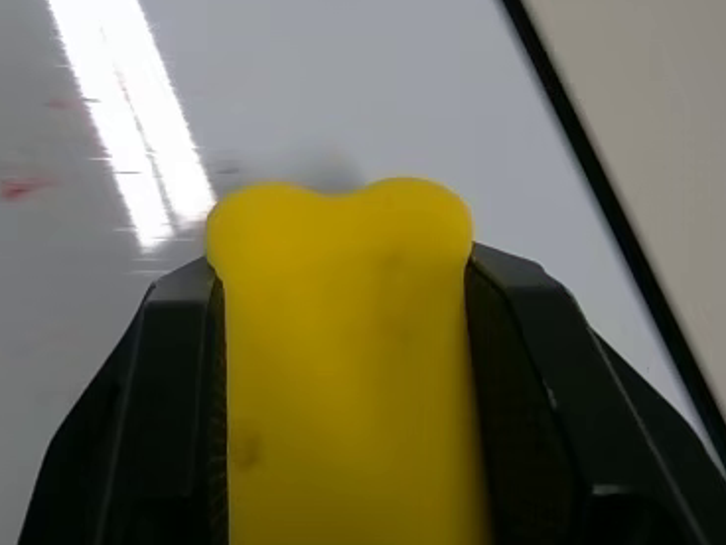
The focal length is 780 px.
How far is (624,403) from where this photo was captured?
2.79 inches

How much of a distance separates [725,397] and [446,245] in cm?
5.9

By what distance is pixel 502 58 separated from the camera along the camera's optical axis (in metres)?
0.128

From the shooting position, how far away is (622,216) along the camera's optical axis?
5.03 inches

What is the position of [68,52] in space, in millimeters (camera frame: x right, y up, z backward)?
(-44, 33, -109)

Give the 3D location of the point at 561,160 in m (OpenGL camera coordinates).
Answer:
(0.031, 0.018, -0.127)

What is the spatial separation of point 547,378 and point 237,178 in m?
0.060

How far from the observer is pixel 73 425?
0.068 m

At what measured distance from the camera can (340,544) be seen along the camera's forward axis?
0.255 ft

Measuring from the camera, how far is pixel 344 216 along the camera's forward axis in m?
0.092

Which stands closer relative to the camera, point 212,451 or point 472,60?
point 212,451

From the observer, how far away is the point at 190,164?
0.370ft

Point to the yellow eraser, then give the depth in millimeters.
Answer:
(342, 389), 85 millimeters

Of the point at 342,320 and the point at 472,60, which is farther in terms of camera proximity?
the point at 472,60

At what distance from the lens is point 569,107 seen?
130mm

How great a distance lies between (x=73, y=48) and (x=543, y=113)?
0.244 ft

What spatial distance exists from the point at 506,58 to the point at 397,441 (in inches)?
2.82

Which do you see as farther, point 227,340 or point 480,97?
point 480,97
